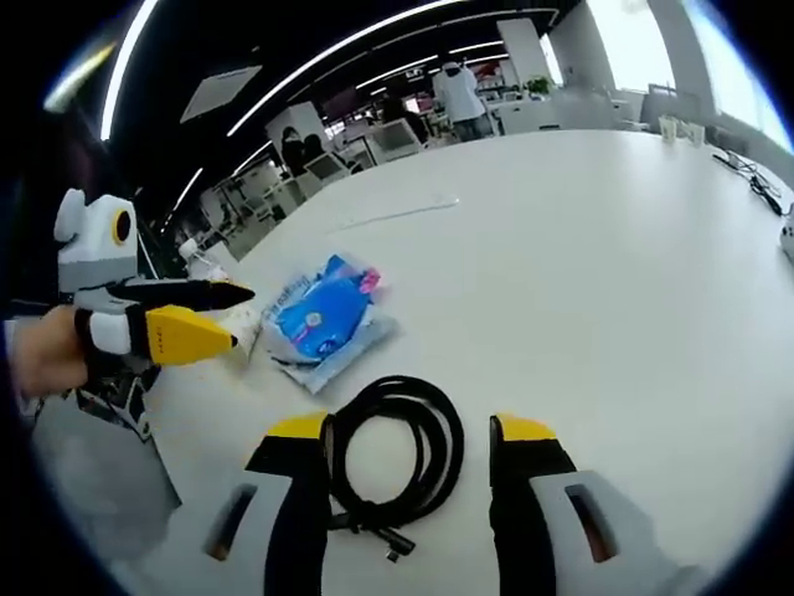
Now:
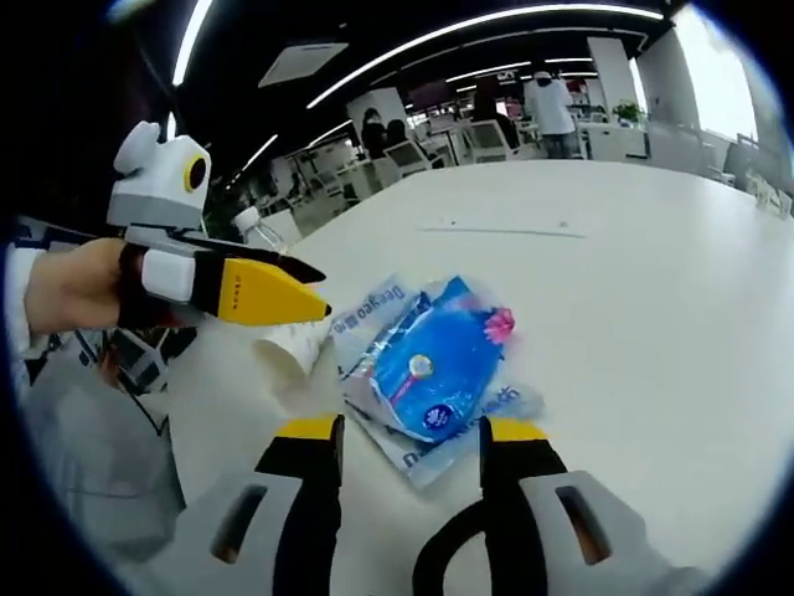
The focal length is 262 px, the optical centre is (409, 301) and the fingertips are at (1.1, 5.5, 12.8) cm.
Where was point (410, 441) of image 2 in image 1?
[310, 368]
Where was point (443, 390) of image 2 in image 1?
[329, 331]
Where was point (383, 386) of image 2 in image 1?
[288, 334]
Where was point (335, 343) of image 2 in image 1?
[264, 327]
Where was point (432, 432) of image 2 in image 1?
[321, 356]
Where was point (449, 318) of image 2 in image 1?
[334, 285]
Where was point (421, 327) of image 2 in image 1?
[312, 294]
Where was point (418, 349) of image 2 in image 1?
[311, 308]
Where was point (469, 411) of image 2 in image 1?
[346, 339]
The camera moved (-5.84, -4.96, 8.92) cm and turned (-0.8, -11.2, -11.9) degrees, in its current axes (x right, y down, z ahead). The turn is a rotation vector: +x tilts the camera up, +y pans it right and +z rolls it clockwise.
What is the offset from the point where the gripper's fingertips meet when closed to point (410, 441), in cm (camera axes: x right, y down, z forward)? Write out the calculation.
In image 1: (310, 368)
Lens distortion: too large to triangulate
Estimated depth ≈ 15.7 cm
Right of the camera ≈ 0.0 cm
Down from the camera ≈ 9.3 cm
Offset = (right, down, depth) - fingertips = (0.0, 9.3, 15.7) - (1.1, 5.5, 12.8) = (-1.1, 3.8, 2.9) cm
Between the fingers? no
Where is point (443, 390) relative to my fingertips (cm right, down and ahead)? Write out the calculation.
In image 1: (329, 331)
Lens distortion: small
Corrected for the turn = (329, 331) rotated by (0.8, 11.2, 11.9) degrees = (378, 315)
Disparity in y = 315 - 390 = -75 px
Pixels from centre = 315 - 301 = 14 px
Depth = (focal length * move down - pixels from centre * move ahead) / disparity = (262 * (-4.96) - 14 * 8.92) / (-75) = (-1299.52 - 124.88) / (-75) = -1424.4 / (-75) = 19.0 cm
Right of the camera ≈ 2.6 cm
Down from the camera ≈ 6.7 cm
Offset = (right, down, depth) - fingertips = (2.6, 6.7, 19.0) - (1.1, 5.5, 12.8) = (1.5, 1.2, 6.2) cm
Between the fingers? no
